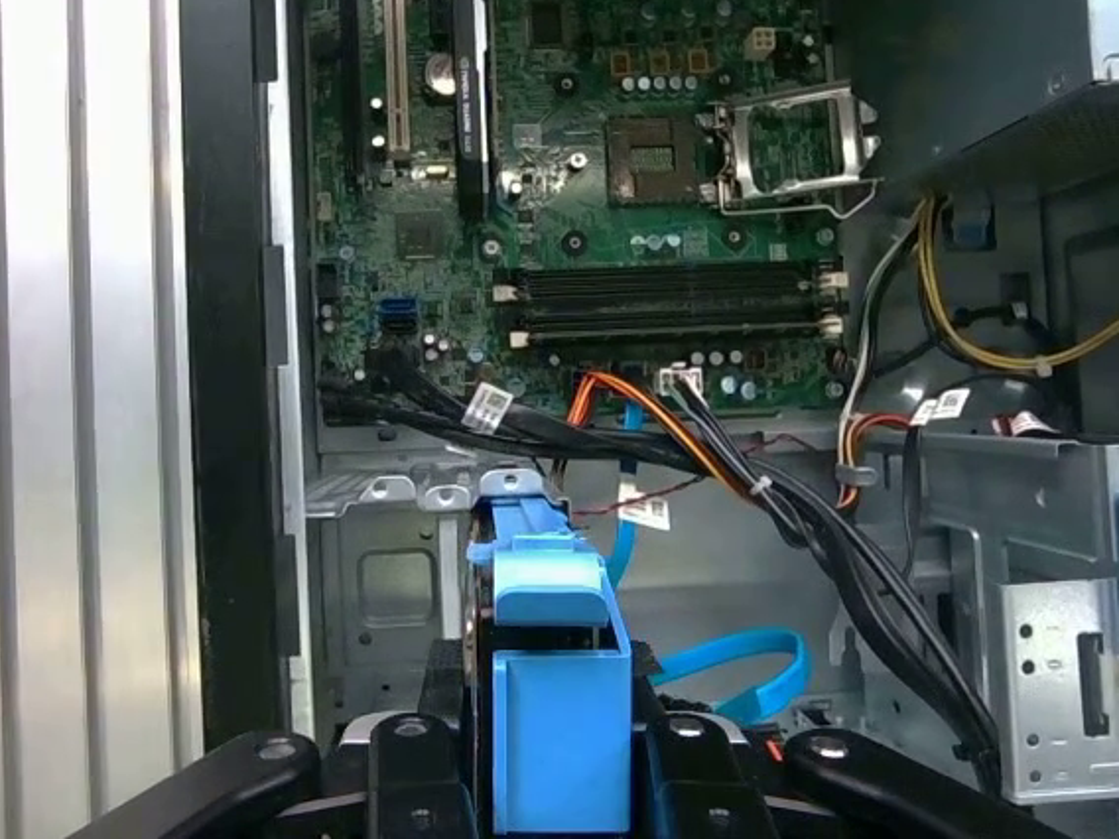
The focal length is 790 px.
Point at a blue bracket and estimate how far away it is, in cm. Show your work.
Position in the image: (560, 700)
Endpoints: (494, 671), (631, 658)
Size in the image = sqrt((631 - 494)^2 + (671 - 658)^2) = 138 px
Physical size ≈ 2.1 cm
Depth = focal length * physical size / size in the image = 790 * 2.1 / 138 = 12.0 cm
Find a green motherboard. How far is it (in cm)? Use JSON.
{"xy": [534, 258], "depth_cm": 36.1}
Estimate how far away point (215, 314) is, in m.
0.200
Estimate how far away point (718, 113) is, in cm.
36.1
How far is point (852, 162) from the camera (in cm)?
34.1
